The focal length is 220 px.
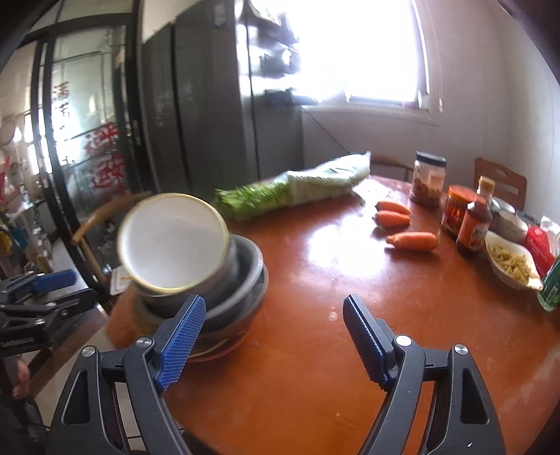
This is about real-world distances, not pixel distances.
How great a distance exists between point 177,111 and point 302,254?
1.181m

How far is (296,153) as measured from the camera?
136.2 cm

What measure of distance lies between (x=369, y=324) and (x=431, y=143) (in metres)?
1.459

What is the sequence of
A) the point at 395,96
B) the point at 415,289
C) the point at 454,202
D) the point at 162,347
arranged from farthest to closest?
the point at 395,96 → the point at 454,202 → the point at 415,289 → the point at 162,347

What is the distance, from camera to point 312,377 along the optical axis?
17.9cm

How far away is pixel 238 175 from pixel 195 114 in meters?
0.430

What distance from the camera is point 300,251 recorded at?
0.357 metres

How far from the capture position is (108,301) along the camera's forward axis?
124.5cm

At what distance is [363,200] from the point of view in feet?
1.750

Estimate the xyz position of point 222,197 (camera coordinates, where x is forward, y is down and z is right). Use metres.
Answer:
(0.459, -0.092, -0.119)

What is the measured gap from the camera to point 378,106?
1062mm

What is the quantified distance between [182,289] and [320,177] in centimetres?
39.9

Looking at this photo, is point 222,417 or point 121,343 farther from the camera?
point 121,343

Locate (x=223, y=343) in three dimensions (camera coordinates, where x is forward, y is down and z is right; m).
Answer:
(0.186, 0.100, -0.051)

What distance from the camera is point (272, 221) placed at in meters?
0.450

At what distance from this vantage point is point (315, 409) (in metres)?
0.149

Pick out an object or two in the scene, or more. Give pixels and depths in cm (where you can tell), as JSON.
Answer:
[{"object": "yellow bowl", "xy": [172, 242], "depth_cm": 20.2}, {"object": "sauce bottle", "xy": [474, 224]}]

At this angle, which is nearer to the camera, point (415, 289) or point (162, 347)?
point (162, 347)
